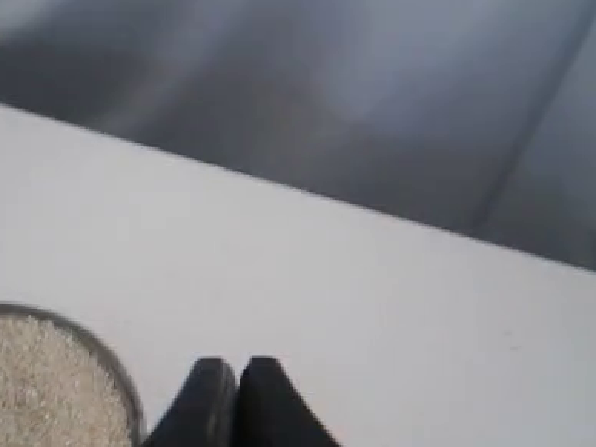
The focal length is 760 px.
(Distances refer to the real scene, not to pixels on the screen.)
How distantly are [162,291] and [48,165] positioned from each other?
17.4 cm

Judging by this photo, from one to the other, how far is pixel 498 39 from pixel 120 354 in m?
0.446

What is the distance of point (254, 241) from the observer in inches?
23.41

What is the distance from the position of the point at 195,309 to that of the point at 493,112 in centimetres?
38.2

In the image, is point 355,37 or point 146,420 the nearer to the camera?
point 146,420

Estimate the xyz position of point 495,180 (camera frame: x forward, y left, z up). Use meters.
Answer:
(0.816, -0.204, 0.044)

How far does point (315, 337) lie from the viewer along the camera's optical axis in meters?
0.536

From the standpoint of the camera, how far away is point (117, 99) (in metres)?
0.901

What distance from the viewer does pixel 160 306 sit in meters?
0.543

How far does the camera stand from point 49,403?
0.450 m

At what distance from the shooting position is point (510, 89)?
0.742m

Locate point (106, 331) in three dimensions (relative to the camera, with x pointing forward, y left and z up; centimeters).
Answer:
(52.4, 13.5, -7.6)

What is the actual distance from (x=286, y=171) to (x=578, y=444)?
1.572ft

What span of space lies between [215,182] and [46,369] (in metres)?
0.234

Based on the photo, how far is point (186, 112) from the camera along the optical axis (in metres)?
0.884

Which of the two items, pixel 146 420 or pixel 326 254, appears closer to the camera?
pixel 146 420

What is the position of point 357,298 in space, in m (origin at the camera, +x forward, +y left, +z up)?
(0.563, -0.043, -0.056)

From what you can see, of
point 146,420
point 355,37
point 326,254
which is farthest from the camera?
point 355,37

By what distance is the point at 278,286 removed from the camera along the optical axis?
1.854 feet

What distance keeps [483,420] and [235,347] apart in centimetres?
16.9

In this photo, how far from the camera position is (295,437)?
9.4cm

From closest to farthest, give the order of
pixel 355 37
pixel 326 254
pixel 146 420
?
pixel 146 420
pixel 326 254
pixel 355 37
